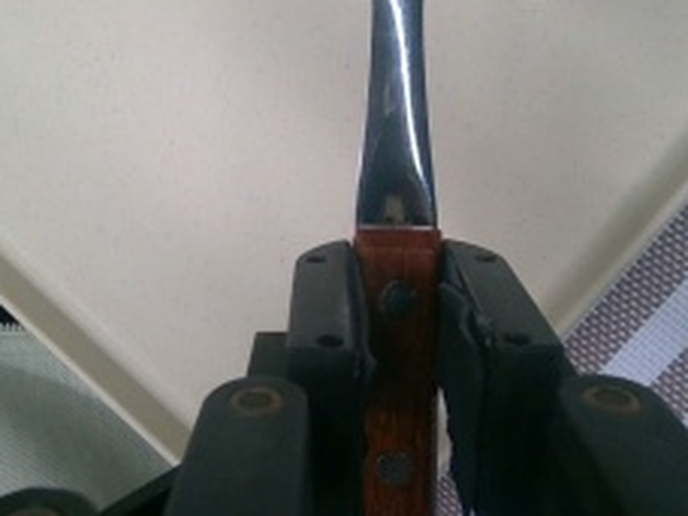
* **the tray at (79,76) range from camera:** 0.198 metres
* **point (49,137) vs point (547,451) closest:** Point (547,451)
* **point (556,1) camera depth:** 0.161 metres
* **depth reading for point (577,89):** 0.161 metres
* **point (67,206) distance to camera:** 0.204 metres
